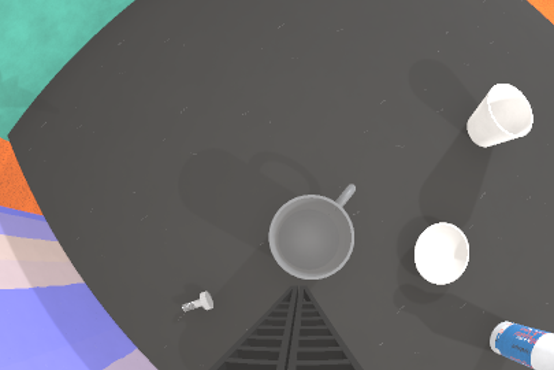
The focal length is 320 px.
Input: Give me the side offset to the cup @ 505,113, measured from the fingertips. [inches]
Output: 12.1 in right
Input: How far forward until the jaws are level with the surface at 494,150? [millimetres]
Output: 309 mm
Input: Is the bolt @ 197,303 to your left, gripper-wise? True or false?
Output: true
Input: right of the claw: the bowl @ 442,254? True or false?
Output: true
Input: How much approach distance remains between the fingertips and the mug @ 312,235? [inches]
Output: 10.0 in
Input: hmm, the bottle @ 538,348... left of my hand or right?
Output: right
